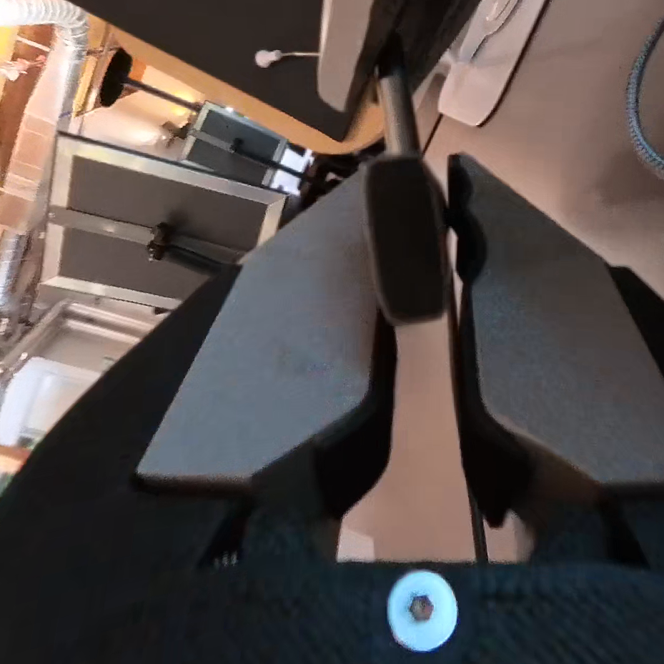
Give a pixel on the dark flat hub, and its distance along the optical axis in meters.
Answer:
(406, 254), 0.071 meters

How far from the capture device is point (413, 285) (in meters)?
0.072

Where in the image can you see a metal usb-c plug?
(400,110)

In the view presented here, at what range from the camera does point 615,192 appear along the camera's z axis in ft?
0.684

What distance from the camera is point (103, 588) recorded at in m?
0.066

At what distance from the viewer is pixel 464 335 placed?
0.082m

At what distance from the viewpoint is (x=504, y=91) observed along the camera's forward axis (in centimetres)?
35.5

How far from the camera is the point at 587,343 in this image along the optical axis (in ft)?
0.256

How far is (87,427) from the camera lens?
0.261ft
